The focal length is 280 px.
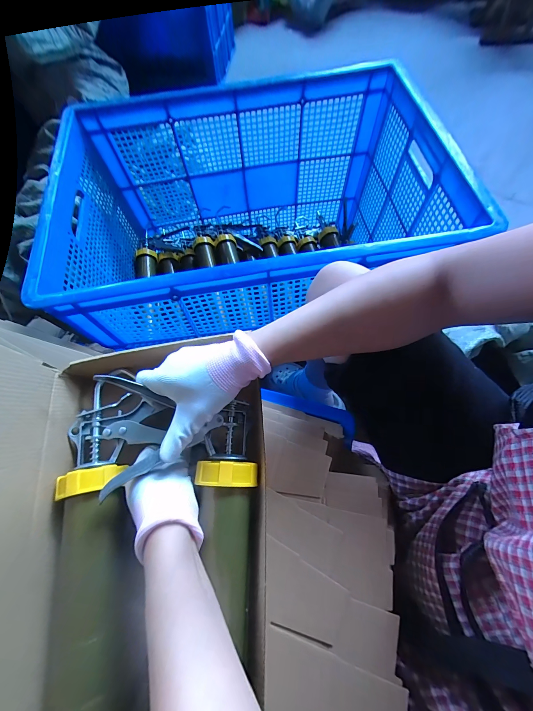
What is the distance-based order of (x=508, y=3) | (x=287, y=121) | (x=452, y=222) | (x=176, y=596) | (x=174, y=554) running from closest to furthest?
(x=176, y=596) → (x=174, y=554) → (x=452, y=222) → (x=287, y=121) → (x=508, y=3)

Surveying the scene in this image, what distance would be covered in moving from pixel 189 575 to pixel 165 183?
0.972 metres

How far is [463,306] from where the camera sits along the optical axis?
0.267m

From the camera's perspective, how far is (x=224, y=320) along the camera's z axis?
59.4cm

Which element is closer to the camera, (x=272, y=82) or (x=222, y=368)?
(x=222, y=368)

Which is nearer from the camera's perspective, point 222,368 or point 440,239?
point 222,368

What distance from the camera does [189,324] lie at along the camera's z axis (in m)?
0.581

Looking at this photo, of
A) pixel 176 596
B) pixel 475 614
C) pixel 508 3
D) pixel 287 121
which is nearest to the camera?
pixel 176 596

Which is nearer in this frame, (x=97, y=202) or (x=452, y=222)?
(x=452, y=222)

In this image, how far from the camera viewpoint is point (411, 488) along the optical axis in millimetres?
358

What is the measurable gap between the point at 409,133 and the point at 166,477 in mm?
849

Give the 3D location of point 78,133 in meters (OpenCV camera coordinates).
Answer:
(-0.429, -0.506, 0.635)

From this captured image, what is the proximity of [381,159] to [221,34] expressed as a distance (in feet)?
6.171

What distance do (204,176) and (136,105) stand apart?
232 mm

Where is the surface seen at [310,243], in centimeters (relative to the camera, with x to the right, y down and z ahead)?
(14.9, -38.2, 95.1)

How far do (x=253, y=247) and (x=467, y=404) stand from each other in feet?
2.503

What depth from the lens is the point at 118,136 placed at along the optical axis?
0.714 m

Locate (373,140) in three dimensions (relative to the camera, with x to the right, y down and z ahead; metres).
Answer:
(0.321, -0.645, 0.834)

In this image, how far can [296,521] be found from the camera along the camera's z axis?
1.027 feet

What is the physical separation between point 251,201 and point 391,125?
461mm

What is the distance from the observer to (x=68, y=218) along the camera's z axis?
1.856 feet

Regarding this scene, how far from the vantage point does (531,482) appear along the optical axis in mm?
201

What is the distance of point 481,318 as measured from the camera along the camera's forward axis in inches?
10.41
